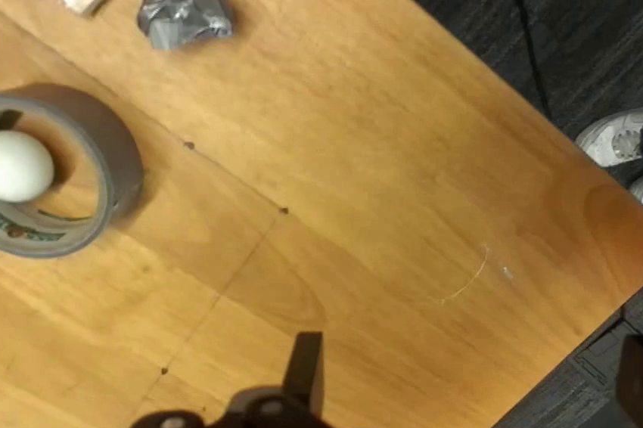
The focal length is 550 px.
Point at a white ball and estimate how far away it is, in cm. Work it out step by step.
Location: (11, 161)
Endpoints: (12, 131), (12, 202)
Size in the image = 202 - 131 = 71 px
Actual size: about 3.9 cm
Distance = focal length * actual size / size in the image = 550 * 3.9 / 71 = 30.2 cm
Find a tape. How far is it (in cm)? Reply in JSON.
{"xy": [24, 231], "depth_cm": 32.1}
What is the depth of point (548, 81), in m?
1.214
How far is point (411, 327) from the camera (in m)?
0.395
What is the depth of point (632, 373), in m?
0.153
